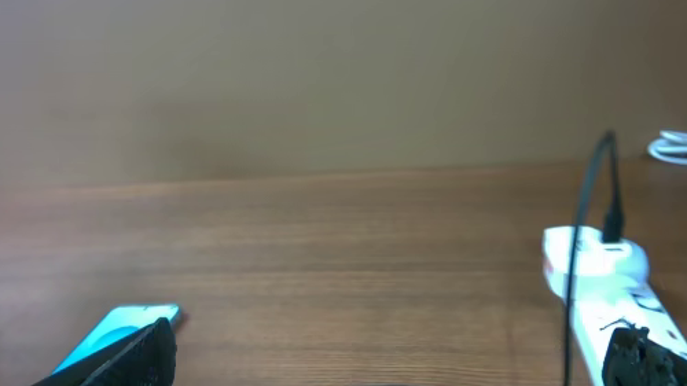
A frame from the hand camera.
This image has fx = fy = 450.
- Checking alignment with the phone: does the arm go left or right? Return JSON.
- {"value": "left"}
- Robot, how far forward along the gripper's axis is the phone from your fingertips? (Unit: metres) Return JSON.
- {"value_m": 0.229}
